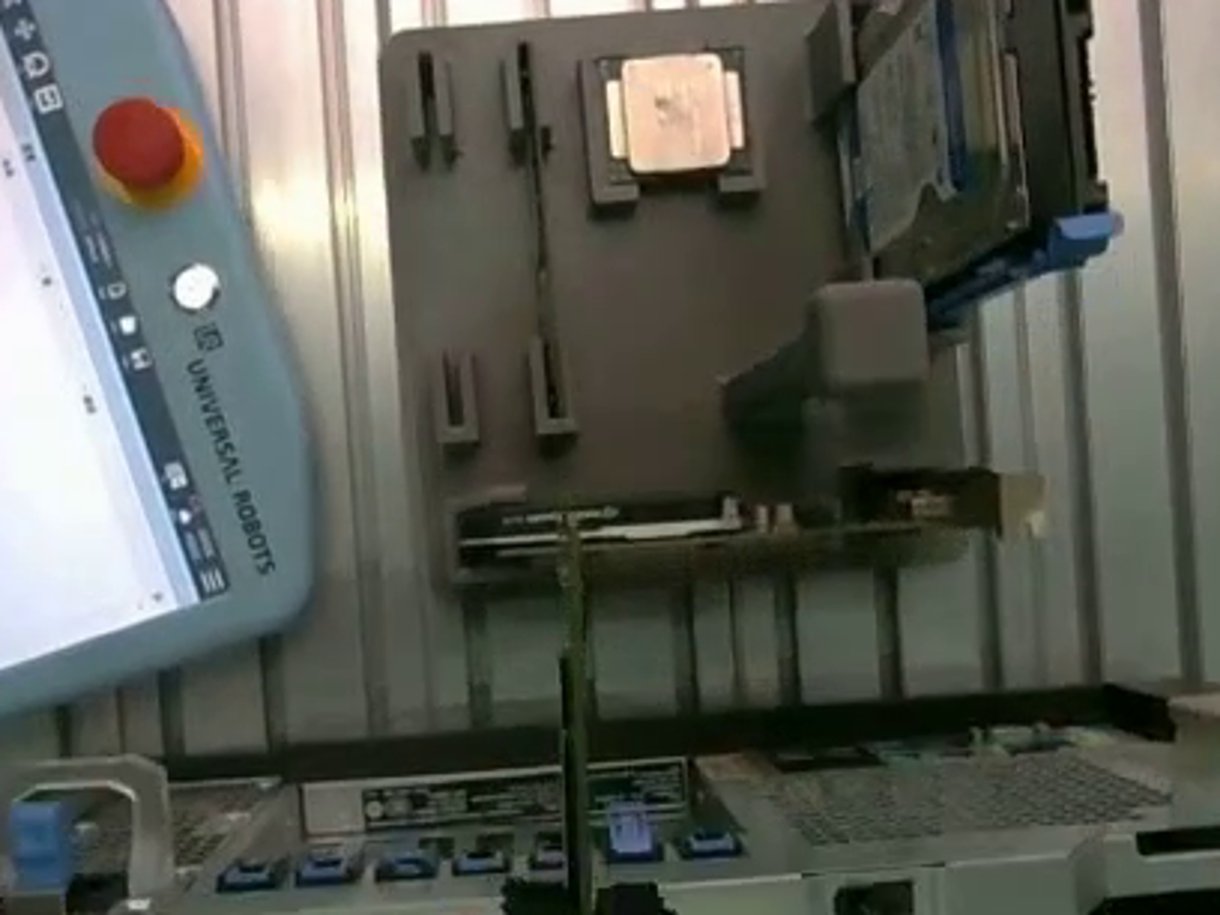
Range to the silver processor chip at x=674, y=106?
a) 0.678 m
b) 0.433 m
b

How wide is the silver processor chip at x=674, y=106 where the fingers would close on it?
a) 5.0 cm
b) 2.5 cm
a

